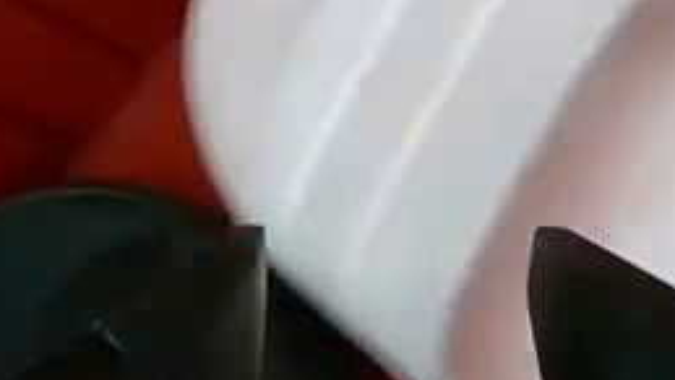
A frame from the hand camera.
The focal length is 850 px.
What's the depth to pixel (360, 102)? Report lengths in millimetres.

169

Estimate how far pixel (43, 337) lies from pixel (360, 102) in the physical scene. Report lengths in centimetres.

11.5

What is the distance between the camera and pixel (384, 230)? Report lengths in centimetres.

16.0

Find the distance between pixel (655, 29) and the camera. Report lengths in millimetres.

152

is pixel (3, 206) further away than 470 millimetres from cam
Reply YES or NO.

NO

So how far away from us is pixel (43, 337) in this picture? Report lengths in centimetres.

22.5

